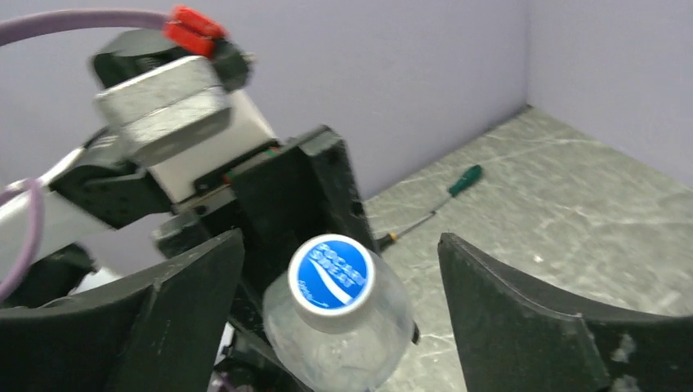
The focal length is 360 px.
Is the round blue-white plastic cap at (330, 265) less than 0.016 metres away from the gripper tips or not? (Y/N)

N

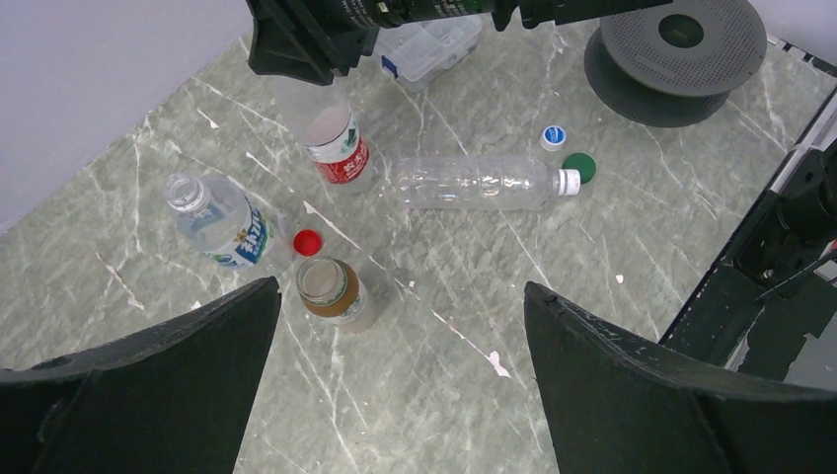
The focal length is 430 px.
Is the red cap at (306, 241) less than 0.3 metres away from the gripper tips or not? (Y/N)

N

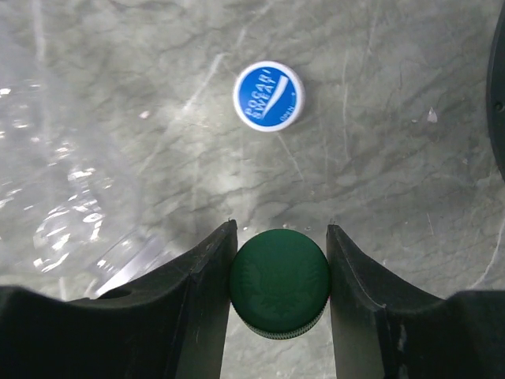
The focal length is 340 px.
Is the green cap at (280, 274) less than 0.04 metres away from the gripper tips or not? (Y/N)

Y

